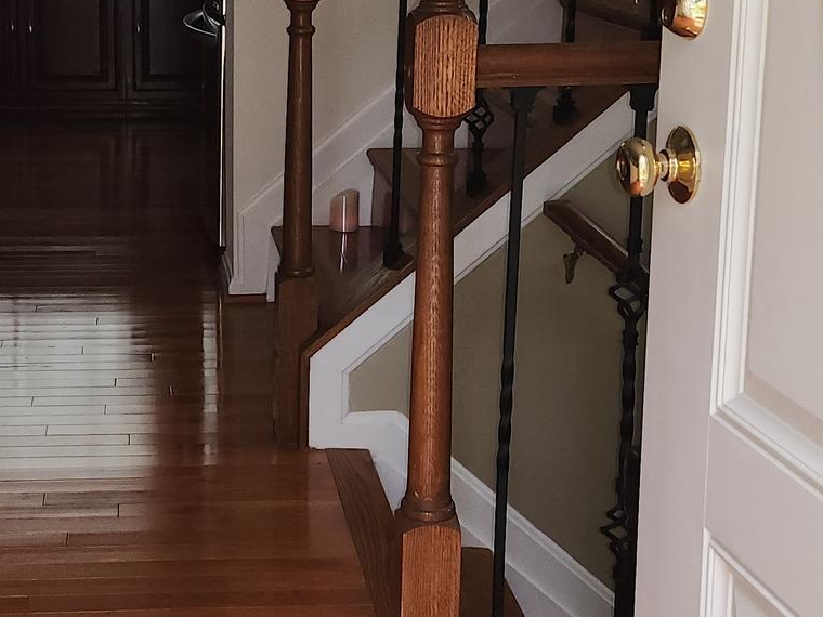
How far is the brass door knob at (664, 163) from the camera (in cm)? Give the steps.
Opposite edges: (615, 164), (700, 164)
Real size ≈ 7.4 cm
Apparent size = 700 − 615 = 85 px
Focal length ≈ 1540 px
Depth = focal length × real size / apparent size = 1540 × 7.4 / 85 = 134.1 cm
